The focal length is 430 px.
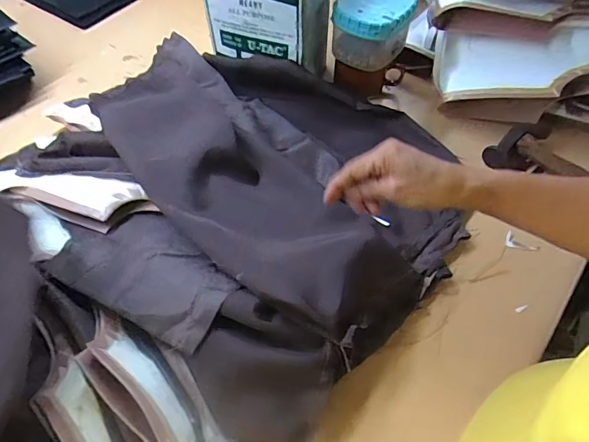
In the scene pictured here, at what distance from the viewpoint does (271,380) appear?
1.253 ft

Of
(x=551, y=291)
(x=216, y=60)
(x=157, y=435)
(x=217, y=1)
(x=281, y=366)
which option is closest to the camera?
(x=157, y=435)

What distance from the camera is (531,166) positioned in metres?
0.560

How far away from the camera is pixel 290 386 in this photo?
379mm

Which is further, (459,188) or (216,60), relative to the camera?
(216,60)

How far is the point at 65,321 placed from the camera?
421 mm

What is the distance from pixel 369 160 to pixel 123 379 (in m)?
0.284

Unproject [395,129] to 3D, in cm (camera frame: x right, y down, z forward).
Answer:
(14.1, -12.7, 59.4)

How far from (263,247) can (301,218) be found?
0.056 metres

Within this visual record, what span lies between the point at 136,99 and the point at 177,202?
0.548 ft

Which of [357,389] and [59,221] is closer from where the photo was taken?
[357,389]

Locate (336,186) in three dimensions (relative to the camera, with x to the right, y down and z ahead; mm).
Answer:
(39, -31, 387)

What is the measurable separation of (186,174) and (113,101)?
0.505 ft

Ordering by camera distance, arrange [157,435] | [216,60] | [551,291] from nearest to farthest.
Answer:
[157,435] < [551,291] < [216,60]

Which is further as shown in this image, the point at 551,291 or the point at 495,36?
the point at 495,36

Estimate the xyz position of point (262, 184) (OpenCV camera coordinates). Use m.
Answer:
(-0.037, -0.043, 0.498)

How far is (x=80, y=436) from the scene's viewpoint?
367mm

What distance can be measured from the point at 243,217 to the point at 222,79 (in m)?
0.265

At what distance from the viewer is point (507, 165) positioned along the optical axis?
564 mm

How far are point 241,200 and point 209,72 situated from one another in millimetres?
261

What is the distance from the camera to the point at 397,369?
1.361ft

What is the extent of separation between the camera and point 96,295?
418 millimetres

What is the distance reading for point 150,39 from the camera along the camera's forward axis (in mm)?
719
